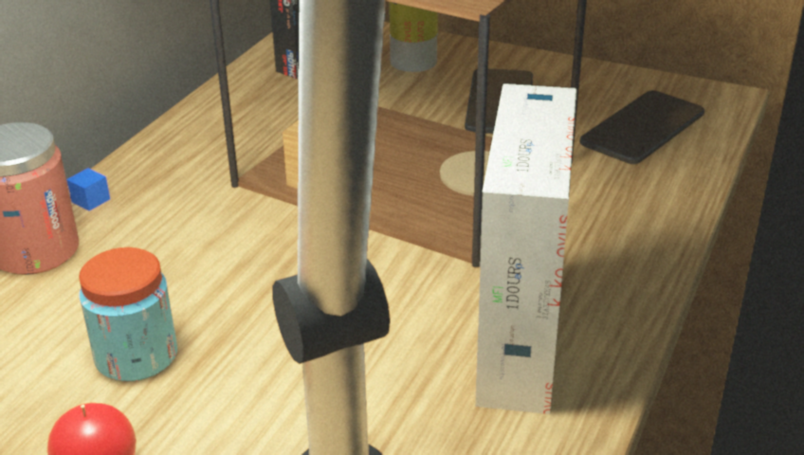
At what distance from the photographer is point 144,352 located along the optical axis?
886mm

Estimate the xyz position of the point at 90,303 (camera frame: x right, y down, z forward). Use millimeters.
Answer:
(-247, 60, 866)

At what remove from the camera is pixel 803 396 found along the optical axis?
2.185m

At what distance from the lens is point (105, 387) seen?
900mm

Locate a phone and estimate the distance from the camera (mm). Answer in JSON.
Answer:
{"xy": [642, 127], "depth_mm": 1234}

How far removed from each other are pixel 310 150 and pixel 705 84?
2.875 feet

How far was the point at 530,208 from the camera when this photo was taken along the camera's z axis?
0.762m

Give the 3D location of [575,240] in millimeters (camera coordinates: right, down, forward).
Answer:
(170, 12, 1067)

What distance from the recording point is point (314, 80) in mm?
547

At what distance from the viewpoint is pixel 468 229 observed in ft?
3.521

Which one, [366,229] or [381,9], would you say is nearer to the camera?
[381,9]

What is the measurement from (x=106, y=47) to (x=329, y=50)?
801 millimetres

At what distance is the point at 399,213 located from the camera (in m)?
1.098

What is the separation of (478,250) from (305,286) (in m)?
0.385

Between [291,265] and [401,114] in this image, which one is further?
[401,114]

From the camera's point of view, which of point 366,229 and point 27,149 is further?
point 27,149

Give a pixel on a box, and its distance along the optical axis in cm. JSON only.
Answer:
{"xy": [523, 247], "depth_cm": 78.1}

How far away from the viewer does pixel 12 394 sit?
0.893m

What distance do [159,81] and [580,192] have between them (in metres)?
0.563
